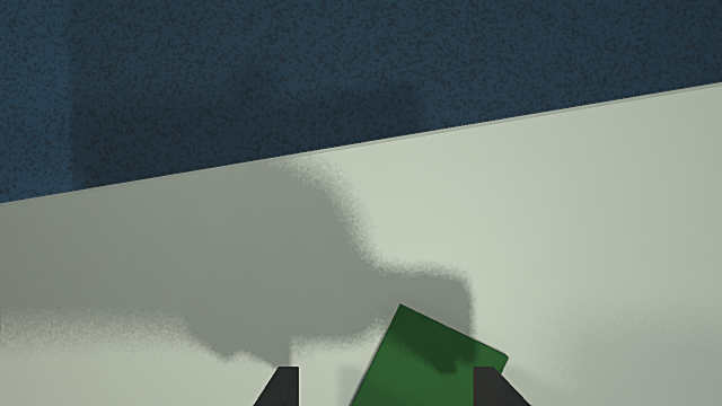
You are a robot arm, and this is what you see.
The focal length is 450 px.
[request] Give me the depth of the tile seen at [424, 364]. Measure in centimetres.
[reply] 20.5 centimeters
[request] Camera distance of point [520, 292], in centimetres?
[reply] 20.9 centimeters
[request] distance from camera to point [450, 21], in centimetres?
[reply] 110.5 centimeters
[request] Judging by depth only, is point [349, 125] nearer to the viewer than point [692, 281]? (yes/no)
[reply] no
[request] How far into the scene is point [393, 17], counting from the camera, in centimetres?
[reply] 110.4 centimeters
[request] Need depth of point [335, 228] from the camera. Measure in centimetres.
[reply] 20.9 centimeters
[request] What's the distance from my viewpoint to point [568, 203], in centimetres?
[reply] 21.0 centimeters
